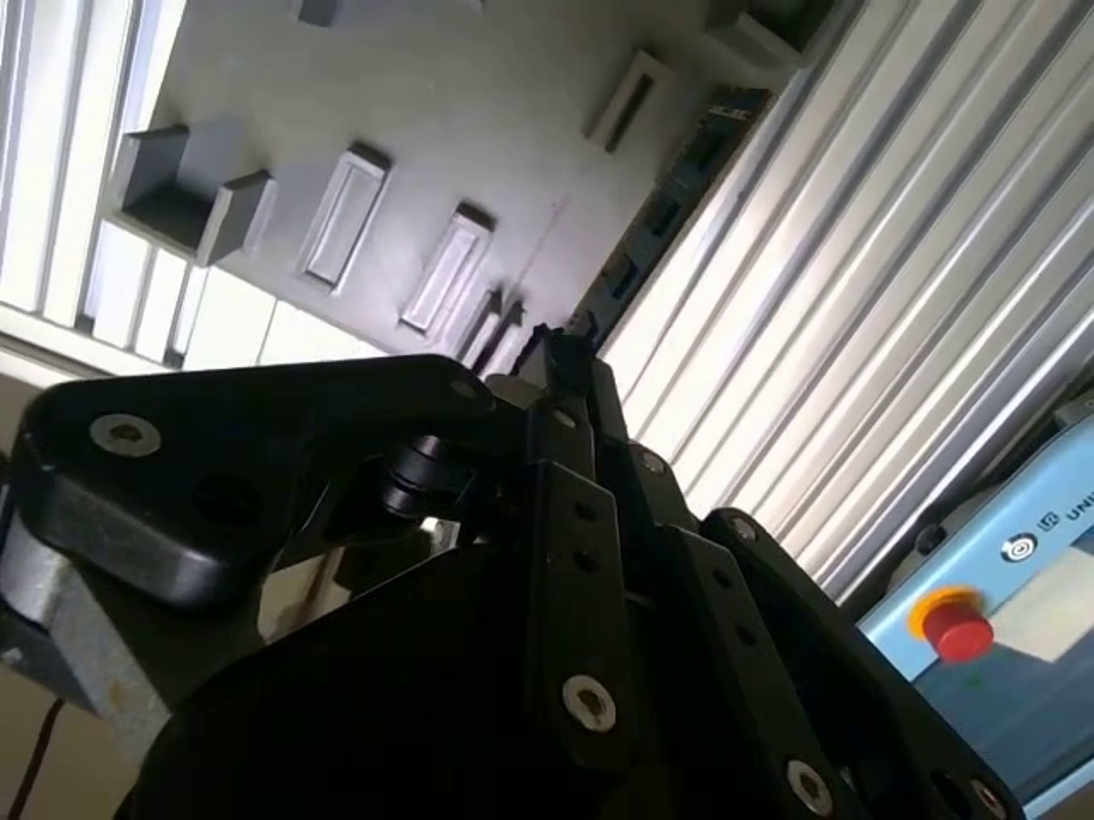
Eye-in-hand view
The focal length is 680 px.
Q1. With the gripper opened to 60 millimetres, will the red button fit between the fingers? Answer yes or no.
A1. yes

